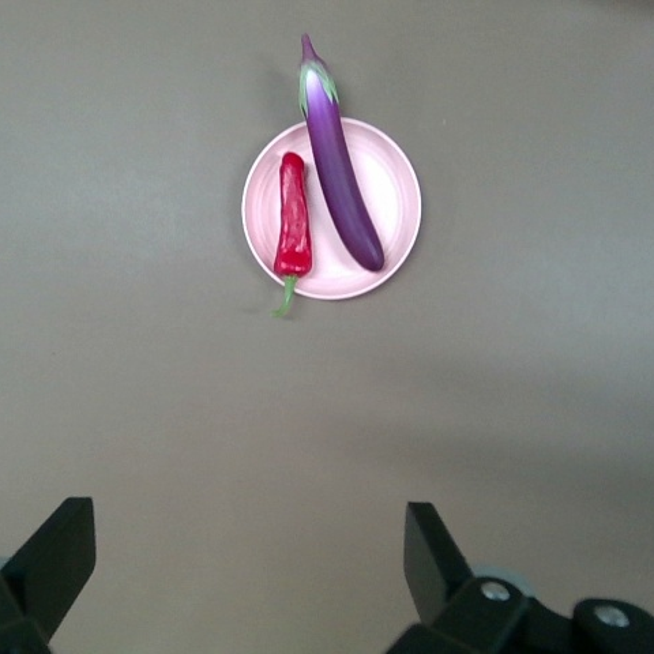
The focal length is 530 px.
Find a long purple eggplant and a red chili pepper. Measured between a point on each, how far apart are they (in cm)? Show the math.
Long purple eggplant: at (320, 105), depth: about 53.0 cm
Red chili pepper: at (293, 262), depth: about 57.9 cm
Difference across the image: about 15.4 cm
Depth difference = 57.9 - 53.0 = 4.9 cm
Straight-line distance = sqrt(difference across the image^2 + depth difference^2) = sqrt(15.4^2 + 4.9^2) = 16.2 cm
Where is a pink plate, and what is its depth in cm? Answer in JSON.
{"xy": [383, 169], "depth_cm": 58.5}
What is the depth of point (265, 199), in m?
0.597
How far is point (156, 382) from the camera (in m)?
0.641
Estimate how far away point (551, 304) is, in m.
0.605
